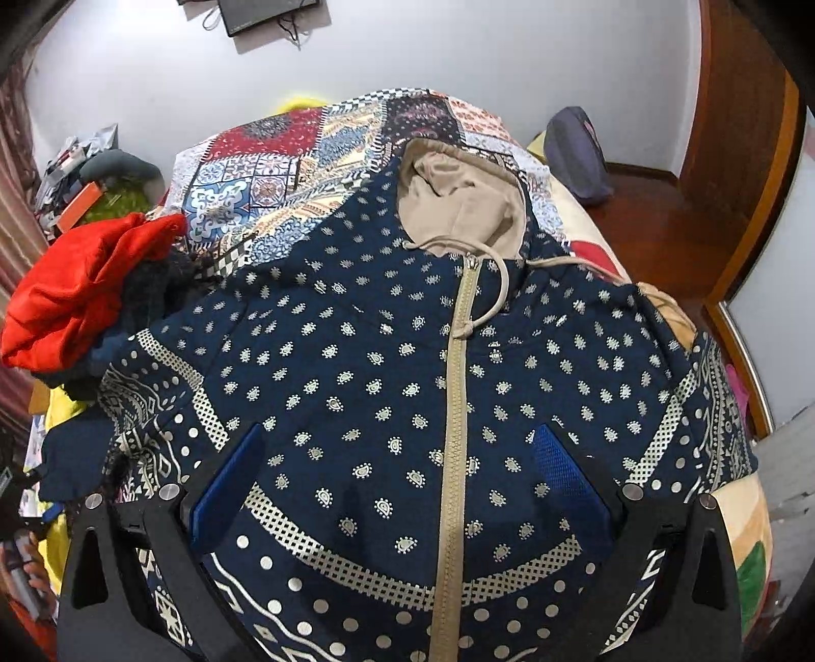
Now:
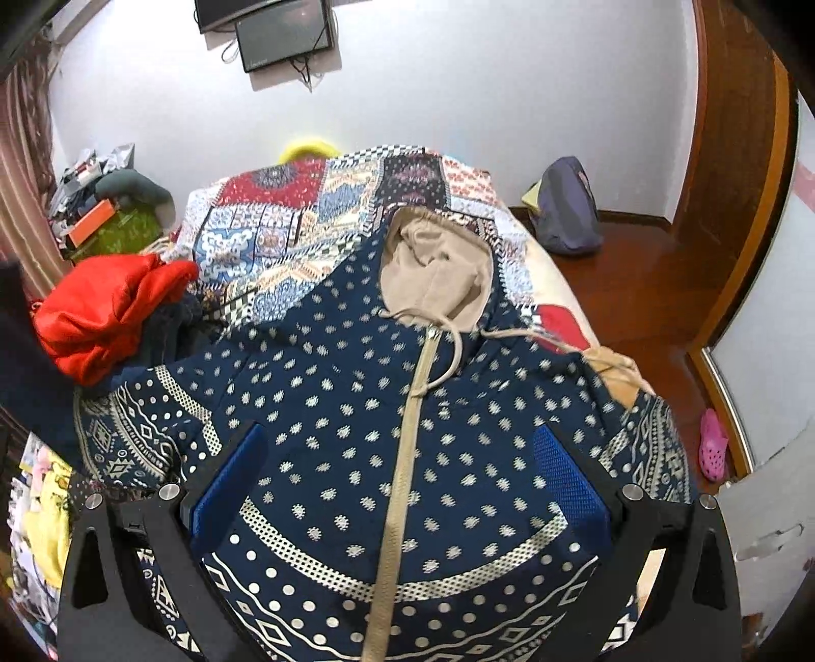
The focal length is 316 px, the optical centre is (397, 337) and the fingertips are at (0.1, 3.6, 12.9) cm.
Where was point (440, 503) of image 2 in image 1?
[503, 469]
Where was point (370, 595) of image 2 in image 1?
[430, 601]
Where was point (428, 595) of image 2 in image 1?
[503, 590]
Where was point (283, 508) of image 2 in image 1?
[303, 495]
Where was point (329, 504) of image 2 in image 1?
[365, 485]
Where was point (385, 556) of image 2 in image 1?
[444, 547]
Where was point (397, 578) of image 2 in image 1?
[462, 575]
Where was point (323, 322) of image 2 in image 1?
[337, 256]
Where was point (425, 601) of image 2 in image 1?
[499, 599]
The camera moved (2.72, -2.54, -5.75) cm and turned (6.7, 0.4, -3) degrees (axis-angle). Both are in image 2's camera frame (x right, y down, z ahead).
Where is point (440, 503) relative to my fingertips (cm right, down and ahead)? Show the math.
Match in image 1: (503, 469)
Lens distortion: too large to triangulate
Depth by eye ≈ 22.4 cm
Right of the camera ≈ 3.4 cm
Down from the camera ≈ 13.2 cm
From the fingertips = (right, down, depth) − fingertips = (3.4, 13.2, 22.4) − (0.1, 3.6, 12.9) = (3.3, 9.6, 9.5) cm
Between the fingers? no
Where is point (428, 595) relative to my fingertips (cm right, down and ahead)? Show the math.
Match in image 1: (503, 590)
Lens distortion: too large to triangulate
Depth by eye ≈ 16.2 cm
Right of the camera ≈ 2.2 cm
Down from the camera ≈ 17.8 cm
From the fingertips = (right, down, depth) − fingertips = (2.2, 17.8, 16.2) − (0.1, 3.6, 12.9) = (2.1, 14.2, 3.3) cm
Between the fingers? no
